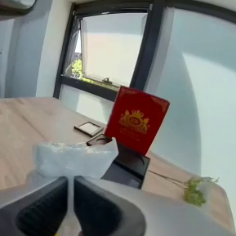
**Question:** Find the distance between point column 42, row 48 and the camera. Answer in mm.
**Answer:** 947 millimeters or so.

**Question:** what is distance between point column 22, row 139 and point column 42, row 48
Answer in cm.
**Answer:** Just about 104.8 centimeters.

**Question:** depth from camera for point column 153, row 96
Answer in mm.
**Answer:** 411 millimeters.

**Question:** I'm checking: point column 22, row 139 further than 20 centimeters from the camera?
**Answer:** Yes.

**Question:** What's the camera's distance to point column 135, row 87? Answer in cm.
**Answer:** About 98.5 centimeters.

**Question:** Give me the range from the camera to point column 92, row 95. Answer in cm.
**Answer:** Around 121.5 centimeters.

